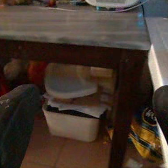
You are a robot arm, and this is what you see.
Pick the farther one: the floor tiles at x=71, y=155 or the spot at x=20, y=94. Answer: the floor tiles at x=71, y=155
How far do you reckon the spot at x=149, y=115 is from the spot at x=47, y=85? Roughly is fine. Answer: 540 mm
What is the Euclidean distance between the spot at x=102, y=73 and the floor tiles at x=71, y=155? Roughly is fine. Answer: 473 mm
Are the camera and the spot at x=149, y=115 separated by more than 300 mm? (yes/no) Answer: yes
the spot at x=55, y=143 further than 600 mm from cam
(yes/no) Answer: yes
